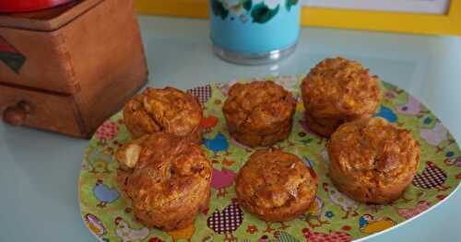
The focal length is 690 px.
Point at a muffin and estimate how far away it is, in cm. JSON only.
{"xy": [164, 179], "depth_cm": 47.9}
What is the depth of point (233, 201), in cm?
51.3
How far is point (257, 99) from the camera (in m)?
0.553
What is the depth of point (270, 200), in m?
0.481
